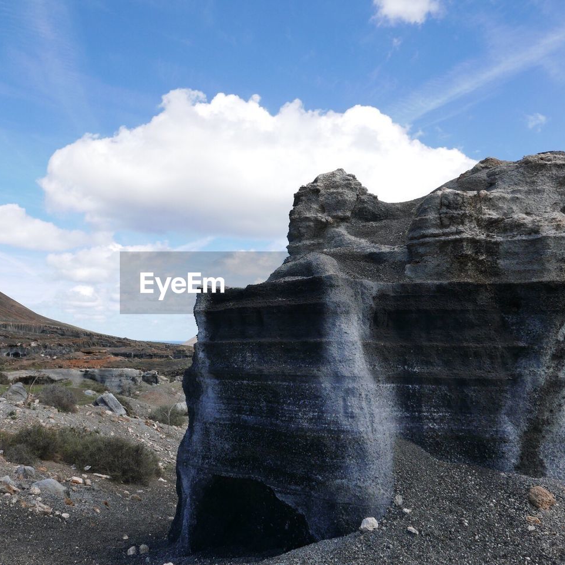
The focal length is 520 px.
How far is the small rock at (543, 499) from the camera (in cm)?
530.1
